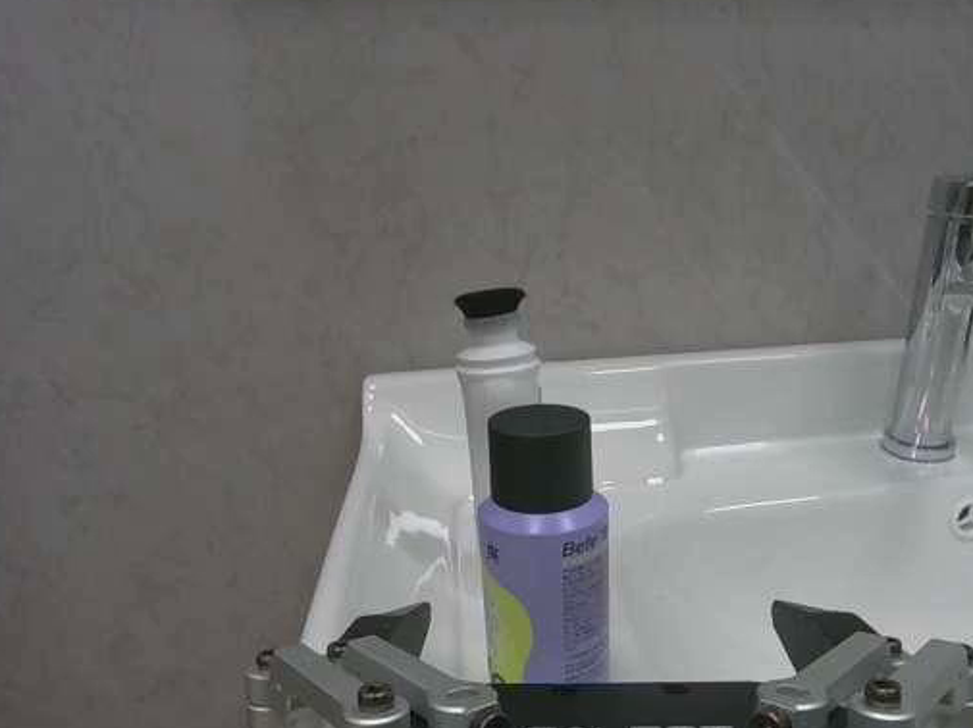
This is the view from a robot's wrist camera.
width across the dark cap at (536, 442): 3.2 cm.
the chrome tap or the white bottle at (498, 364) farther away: The chrome tap.
